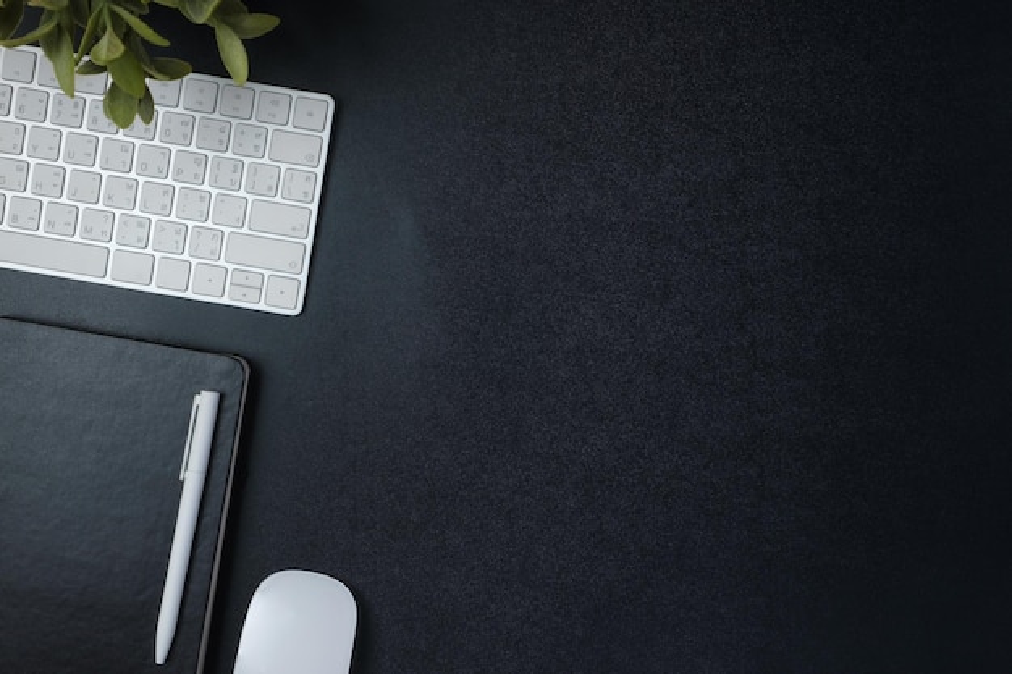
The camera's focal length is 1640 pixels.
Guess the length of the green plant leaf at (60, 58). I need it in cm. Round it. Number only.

3

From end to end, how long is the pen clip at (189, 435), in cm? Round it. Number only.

5

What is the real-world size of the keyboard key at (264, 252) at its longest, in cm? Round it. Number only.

4

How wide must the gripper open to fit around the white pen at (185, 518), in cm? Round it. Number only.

1

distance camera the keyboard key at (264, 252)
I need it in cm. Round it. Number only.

87

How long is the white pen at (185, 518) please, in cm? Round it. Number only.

14

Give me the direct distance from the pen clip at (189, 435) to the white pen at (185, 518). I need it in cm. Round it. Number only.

4

